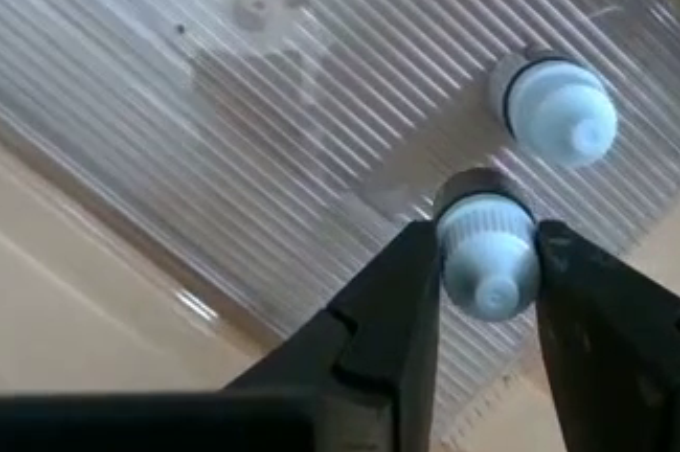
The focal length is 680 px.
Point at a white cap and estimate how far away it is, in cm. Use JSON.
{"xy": [484, 227], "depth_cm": 9.9}
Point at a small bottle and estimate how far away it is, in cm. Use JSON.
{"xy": [545, 120], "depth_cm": 13.3}
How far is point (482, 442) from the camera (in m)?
0.172
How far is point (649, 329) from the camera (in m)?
0.069
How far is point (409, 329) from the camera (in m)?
0.070
